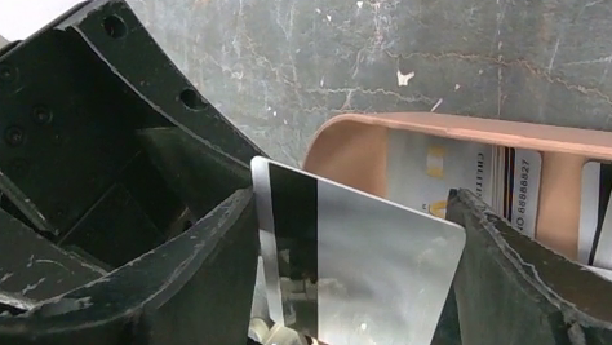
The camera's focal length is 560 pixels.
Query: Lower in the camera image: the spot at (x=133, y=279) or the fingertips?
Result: The spot at (x=133, y=279)
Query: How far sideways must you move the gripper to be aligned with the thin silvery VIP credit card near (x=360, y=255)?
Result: Right by 0.2 cm
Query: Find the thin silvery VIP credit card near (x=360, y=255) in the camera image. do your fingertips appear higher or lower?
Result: Higher
